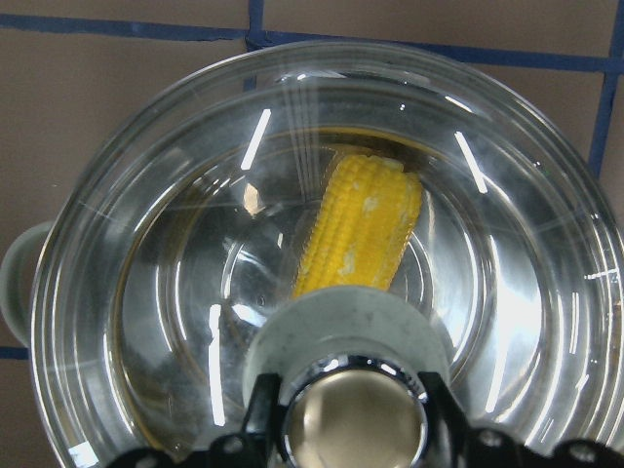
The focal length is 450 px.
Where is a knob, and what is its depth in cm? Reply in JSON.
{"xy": [355, 414], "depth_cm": 12.8}
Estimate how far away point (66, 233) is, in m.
0.180
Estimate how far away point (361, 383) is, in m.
0.128
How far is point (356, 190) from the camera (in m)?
0.224
